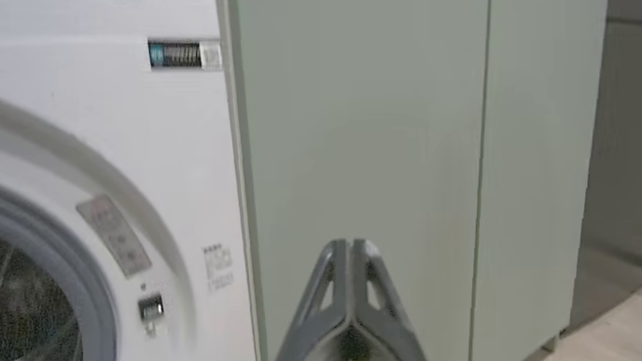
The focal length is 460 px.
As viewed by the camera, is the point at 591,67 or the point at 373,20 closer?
the point at 373,20

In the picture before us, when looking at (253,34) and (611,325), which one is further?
(611,325)

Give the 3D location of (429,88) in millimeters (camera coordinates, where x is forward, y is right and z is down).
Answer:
(582, 138, -118)

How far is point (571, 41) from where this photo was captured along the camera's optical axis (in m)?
0.777

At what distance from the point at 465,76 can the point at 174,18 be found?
400 mm

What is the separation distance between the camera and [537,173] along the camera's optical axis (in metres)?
0.810

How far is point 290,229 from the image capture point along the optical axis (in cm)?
48.9

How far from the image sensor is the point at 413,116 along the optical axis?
0.574 m

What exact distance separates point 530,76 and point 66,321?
2.341 ft

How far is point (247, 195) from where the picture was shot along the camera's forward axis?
45.2cm

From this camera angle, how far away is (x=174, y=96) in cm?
38.7

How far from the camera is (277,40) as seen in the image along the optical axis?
431 millimetres

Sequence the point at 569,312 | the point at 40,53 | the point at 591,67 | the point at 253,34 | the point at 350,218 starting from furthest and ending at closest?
the point at 569,312 → the point at 591,67 → the point at 350,218 → the point at 253,34 → the point at 40,53

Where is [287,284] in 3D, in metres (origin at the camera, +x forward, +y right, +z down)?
(0.504, -0.038, 0.116)

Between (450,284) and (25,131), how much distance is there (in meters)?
0.596

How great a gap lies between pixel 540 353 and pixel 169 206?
1100mm

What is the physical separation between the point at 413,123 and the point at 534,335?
2.189ft

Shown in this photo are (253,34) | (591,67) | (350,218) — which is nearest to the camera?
(253,34)

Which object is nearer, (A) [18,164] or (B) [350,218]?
(A) [18,164]

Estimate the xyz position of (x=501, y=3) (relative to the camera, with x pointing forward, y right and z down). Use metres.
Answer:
(0.630, 0.253, -0.250)

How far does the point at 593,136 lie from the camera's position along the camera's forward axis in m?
0.937

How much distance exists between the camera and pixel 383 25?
507 millimetres

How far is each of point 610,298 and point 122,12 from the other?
1416 millimetres
